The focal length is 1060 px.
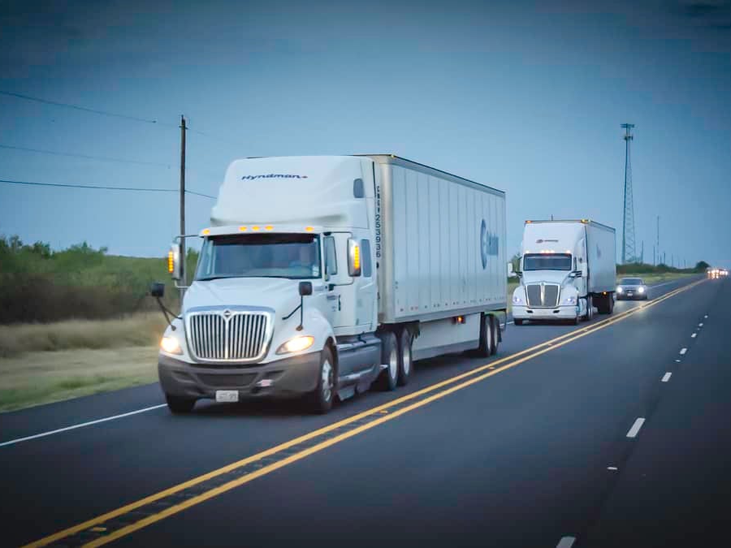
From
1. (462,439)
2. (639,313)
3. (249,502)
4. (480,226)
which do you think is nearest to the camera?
(249,502)

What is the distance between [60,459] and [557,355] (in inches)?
651

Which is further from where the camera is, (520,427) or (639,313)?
(639,313)

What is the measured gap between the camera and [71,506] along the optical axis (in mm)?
9010

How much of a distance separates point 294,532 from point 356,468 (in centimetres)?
283

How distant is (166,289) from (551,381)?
3477 cm

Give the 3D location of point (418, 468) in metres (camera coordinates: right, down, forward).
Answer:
(0.54, 1.98, 10.82)

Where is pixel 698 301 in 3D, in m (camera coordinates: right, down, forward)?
(20.79, 1.72, 66.36)

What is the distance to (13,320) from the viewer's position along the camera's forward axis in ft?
128

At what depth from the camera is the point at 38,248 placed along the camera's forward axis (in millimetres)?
71508

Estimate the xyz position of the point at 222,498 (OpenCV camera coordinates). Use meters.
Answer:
(-1.25, 1.98, 9.33)

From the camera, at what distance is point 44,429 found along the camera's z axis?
1406cm

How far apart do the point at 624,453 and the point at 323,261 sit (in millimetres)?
5934

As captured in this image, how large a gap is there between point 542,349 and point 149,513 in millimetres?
20437

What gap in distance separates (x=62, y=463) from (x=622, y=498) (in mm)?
5814

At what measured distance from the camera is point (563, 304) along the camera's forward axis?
132ft

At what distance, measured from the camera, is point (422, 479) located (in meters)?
10.2

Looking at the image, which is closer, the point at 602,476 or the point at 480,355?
the point at 602,476

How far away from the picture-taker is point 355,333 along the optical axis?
16703 mm

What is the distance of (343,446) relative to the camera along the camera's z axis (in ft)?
40.4

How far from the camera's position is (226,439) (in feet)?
42.5

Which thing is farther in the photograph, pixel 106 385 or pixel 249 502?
pixel 106 385

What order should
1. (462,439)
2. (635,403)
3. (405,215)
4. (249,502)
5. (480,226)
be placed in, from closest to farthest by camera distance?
(249,502)
(462,439)
(635,403)
(405,215)
(480,226)
